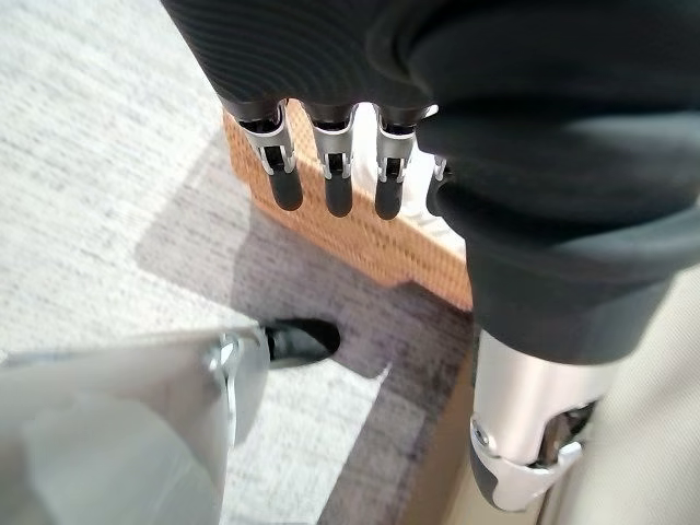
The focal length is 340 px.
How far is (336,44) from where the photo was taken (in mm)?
64

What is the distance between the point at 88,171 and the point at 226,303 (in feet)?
0.850

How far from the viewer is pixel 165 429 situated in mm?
128

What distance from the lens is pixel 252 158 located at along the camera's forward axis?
1.121 ft

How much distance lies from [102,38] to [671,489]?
0.850m

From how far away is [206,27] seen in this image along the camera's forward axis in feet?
0.221

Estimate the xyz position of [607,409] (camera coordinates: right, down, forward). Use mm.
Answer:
(239, 122, 325)

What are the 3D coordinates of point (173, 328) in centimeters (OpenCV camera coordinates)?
(-25.3, 6.5, 47.0)

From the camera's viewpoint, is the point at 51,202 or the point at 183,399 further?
the point at 51,202

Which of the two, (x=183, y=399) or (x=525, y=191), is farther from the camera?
(x=183, y=399)

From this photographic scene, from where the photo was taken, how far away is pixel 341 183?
17.2cm

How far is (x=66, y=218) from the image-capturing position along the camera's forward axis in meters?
0.454

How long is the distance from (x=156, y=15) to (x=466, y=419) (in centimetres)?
72.7

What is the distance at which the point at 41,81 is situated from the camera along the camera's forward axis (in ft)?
1.538

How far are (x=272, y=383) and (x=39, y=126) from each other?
1.561ft

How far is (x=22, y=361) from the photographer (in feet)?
0.391

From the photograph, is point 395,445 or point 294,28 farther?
point 395,445

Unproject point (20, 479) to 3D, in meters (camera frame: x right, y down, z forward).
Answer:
(-0.078, 0.046, 0.078)

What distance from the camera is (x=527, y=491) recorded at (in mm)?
87

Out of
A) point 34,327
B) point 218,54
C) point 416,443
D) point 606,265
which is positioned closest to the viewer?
point 606,265

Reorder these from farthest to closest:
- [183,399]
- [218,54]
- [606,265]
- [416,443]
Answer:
1. [416,443]
2. [183,399]
3. [218,54]
4. [606,265]

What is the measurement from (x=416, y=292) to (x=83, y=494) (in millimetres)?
521

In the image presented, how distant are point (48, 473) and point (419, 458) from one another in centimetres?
53.9
